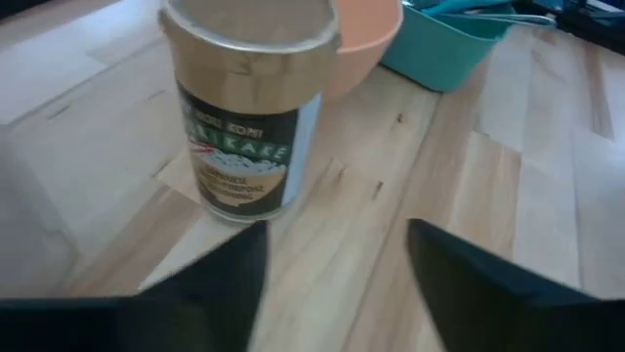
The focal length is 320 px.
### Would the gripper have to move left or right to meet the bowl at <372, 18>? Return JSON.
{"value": "right"}

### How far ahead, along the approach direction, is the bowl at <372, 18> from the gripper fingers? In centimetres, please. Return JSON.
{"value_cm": 15.5}

